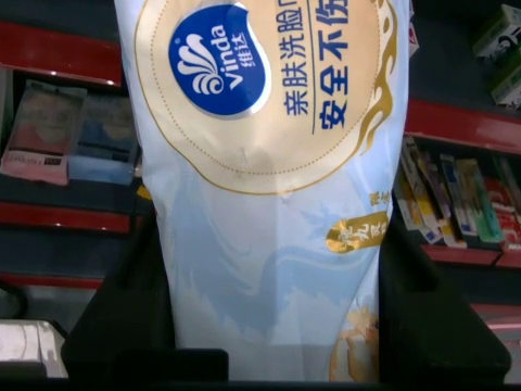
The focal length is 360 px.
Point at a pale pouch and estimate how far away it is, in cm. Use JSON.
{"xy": [51, 106], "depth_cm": 70.7}
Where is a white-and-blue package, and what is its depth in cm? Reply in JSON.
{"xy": [101, 161], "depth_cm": 67.9}
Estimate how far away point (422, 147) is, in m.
0.897
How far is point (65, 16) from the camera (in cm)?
32.0
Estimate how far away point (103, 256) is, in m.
1.050
